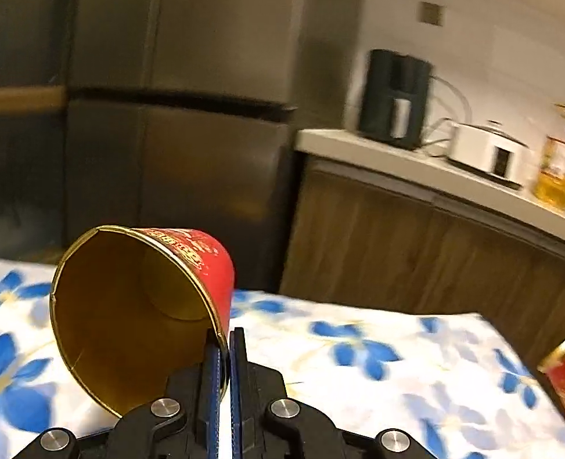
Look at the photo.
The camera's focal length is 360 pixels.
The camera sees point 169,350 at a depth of 16 cm.
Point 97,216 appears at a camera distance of 96 cm.
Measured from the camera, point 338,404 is 25 cm away.
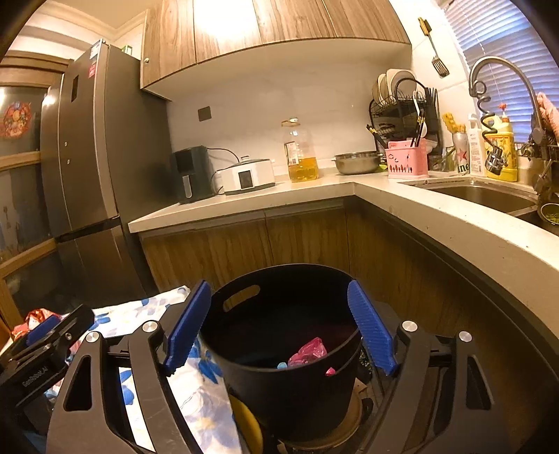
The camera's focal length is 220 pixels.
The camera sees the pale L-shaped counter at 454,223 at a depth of 21 cm.
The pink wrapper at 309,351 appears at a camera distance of 37 cm.
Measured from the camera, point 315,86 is 111 cm away.
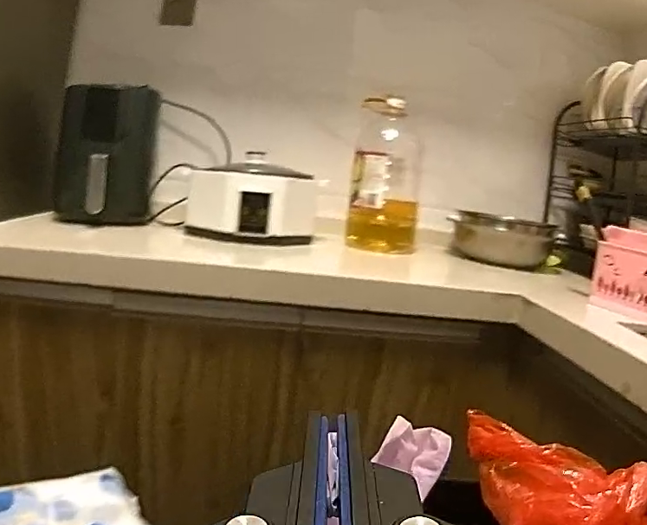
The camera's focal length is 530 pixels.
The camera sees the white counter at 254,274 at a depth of 77 cm.
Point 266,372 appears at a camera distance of 80 cm.
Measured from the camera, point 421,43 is 128 cm away.
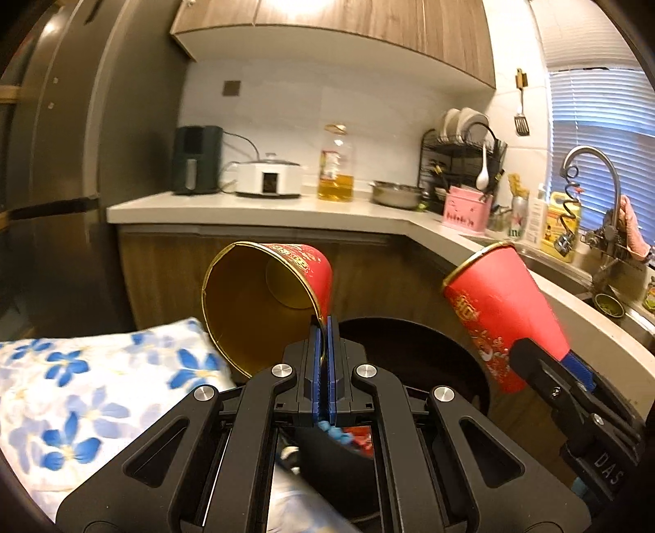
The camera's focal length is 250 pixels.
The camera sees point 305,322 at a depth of 18 cm.
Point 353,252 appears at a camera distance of 77 cm.
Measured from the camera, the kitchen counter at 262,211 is 67 cm away.
